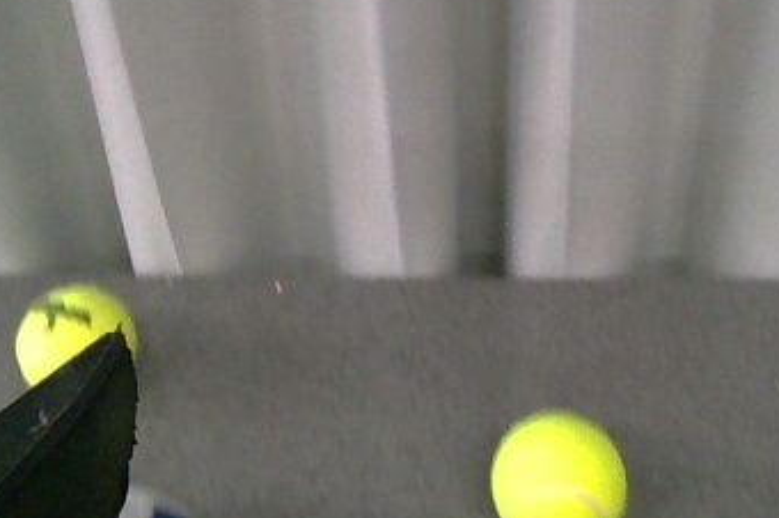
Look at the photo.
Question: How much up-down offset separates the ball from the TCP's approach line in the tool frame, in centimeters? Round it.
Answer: down by 28 cm

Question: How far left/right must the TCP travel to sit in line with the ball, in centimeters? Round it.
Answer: right by 6 cm

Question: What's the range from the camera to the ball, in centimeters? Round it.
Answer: 44 cm

